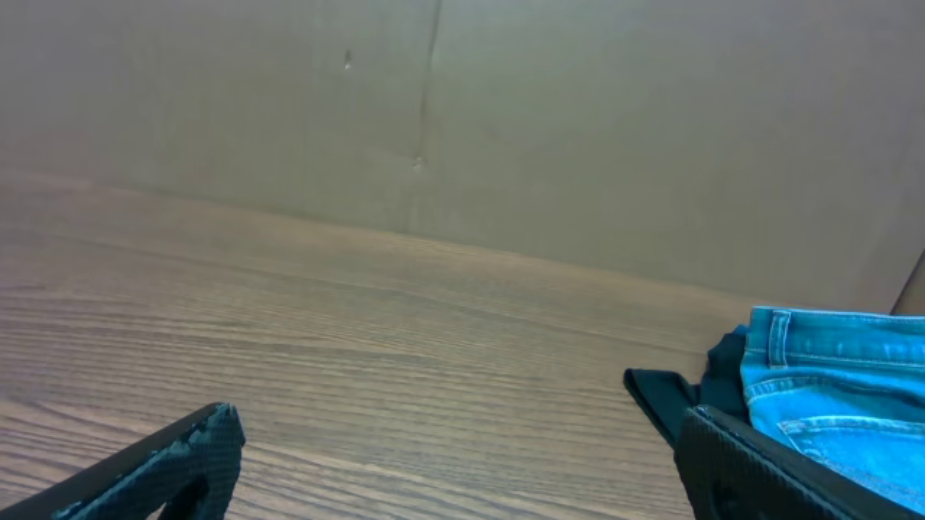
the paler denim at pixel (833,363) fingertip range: 41.3 centimetres
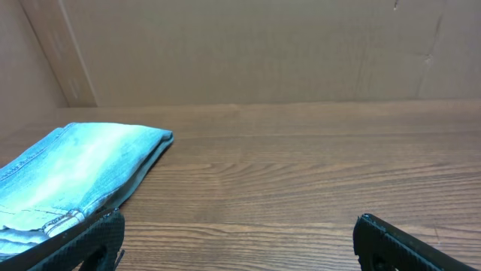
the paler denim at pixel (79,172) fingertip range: 32.6 centimetres
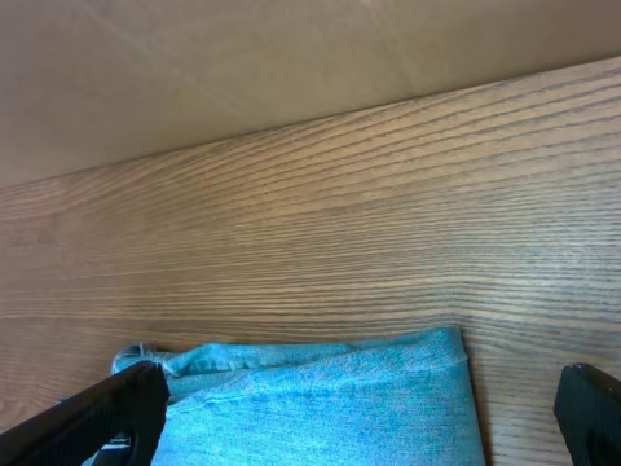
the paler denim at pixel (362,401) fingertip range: 15.1 centimetres
